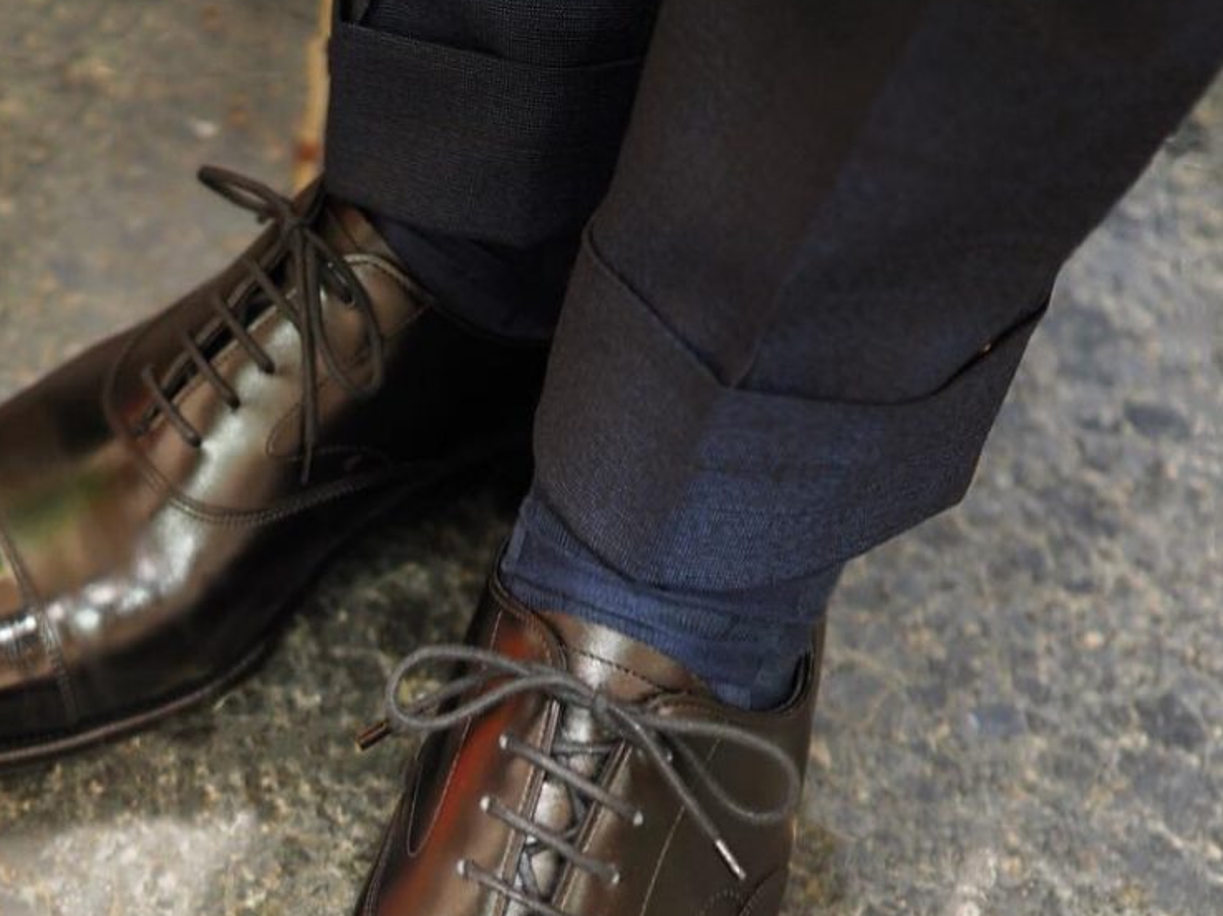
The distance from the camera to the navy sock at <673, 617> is 60 cm.
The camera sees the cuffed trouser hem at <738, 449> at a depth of 54 cm.
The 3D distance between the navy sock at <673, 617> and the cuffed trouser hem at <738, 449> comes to 6 cm.
